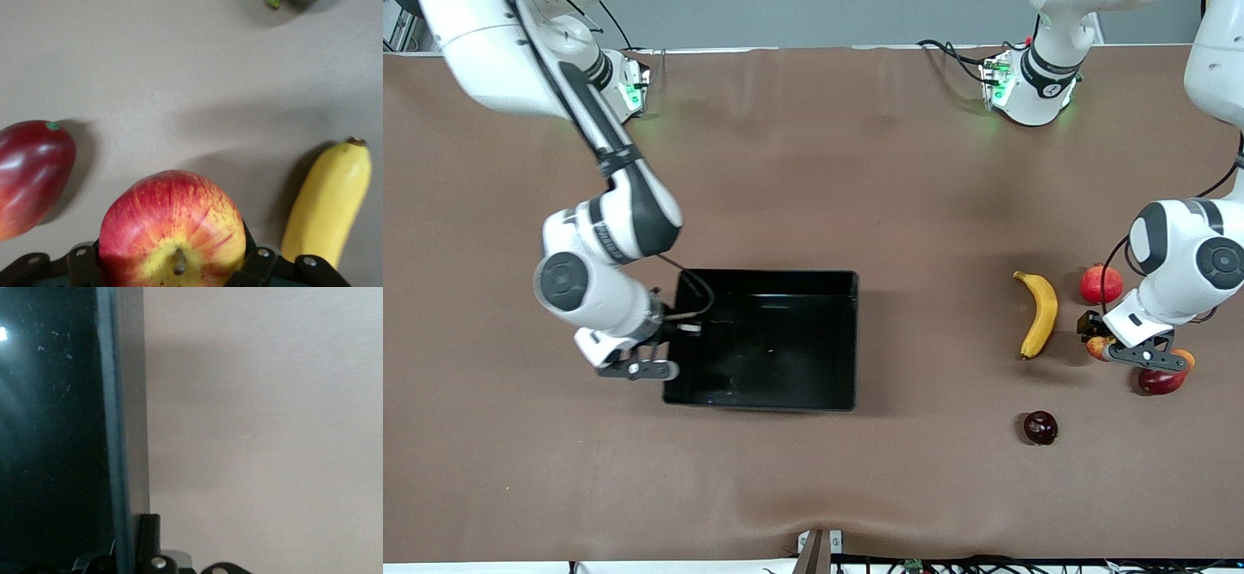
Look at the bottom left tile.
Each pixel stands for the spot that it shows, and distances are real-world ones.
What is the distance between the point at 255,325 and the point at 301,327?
0.031 metres

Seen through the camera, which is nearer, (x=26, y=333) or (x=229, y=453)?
(x=26, y=333)

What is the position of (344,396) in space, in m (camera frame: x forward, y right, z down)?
(0.263, 0.106, -0.024)

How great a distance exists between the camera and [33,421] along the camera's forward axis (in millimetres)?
206

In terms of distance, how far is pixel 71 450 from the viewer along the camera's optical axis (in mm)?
211

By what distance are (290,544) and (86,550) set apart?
6.10 inches

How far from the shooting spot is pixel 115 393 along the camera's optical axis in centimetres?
8.9

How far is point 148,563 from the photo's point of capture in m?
0.121

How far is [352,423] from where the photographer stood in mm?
267

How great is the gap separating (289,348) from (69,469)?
0.165m

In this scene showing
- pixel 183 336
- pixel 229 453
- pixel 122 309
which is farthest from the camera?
pixel 229 453

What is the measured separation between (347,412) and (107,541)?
183mm

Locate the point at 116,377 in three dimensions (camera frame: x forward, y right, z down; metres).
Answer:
(0.088, -0.018, -0.013)

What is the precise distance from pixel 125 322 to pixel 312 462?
0.215 meters

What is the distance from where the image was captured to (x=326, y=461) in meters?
0.276

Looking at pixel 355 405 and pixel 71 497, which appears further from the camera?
pixel 355 405

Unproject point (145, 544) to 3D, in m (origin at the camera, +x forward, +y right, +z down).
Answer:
(0.134, -0.017, 0.040)

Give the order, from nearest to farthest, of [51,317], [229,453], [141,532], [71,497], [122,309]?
[122,309]
[141,532]
[51,317]
[71,497]
[229,453]

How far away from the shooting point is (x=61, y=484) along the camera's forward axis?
216 millimetres

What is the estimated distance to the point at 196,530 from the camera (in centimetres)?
29.8

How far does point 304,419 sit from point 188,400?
0.273ft

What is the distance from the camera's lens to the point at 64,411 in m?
0.205

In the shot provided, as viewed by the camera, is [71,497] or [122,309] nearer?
[122,309]
